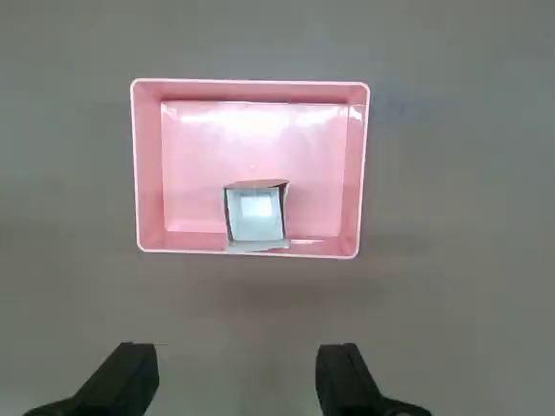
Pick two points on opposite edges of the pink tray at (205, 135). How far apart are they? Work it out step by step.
Real size: about 32.3 cm
Opposite edges: (133, 166), (363, 170)
Apparent size = sqrt((363 - 133)^2 + (170 - 166)^2) = 230 px
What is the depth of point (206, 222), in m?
0.64
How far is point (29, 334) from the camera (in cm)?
69.7
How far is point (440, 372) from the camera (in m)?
0.68
